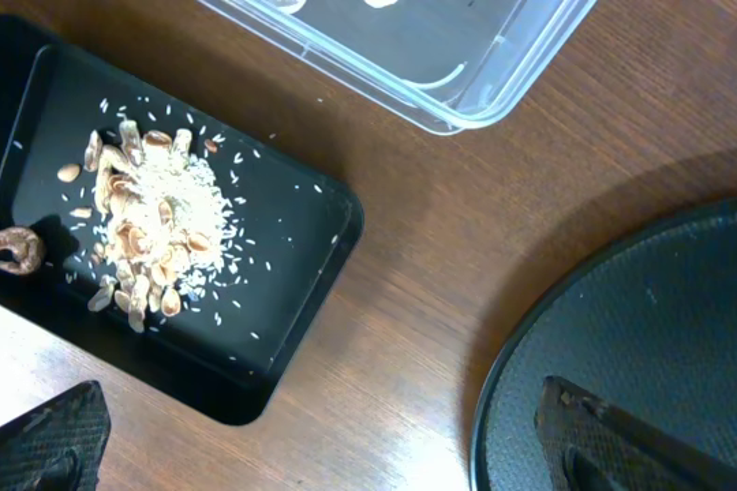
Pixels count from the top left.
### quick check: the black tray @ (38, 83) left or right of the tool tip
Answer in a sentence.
In this image, the black tray @ (38, 83) sits on the gripper's left.

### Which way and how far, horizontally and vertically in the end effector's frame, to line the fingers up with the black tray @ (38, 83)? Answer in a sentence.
The in-plane displacement from the gripper axis to the black tray @ (38, 83) amounts to 20.2cm left and 4.0cm up.

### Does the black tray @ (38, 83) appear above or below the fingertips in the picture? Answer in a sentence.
The black tray @ (38, 83) appears above the fingertips in the picture.

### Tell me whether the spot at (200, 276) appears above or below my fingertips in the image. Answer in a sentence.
The spot at (200, 276) appears above the fingertips in the image.

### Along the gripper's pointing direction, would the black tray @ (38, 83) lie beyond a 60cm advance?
no

